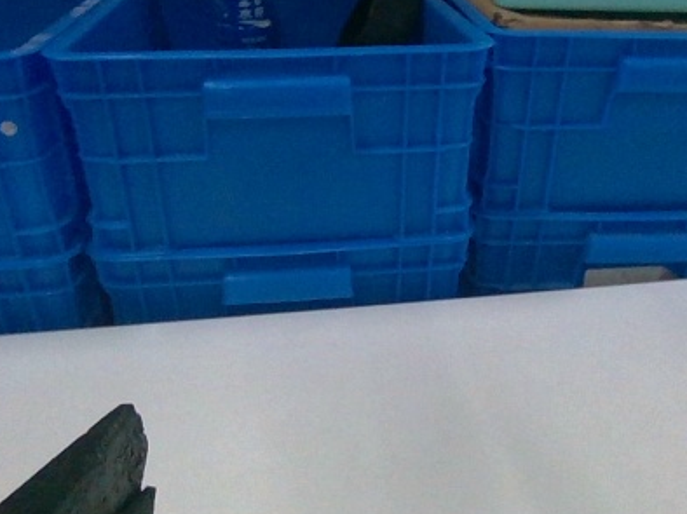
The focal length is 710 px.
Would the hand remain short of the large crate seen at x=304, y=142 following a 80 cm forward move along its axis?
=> No
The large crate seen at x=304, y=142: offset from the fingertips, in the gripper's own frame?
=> Using the gripper's own axes, the move from the fingertips to the large crate seen at x=304, y=142 is 6.1 cm left, 11.3 cm down and 42.6 cm forward.
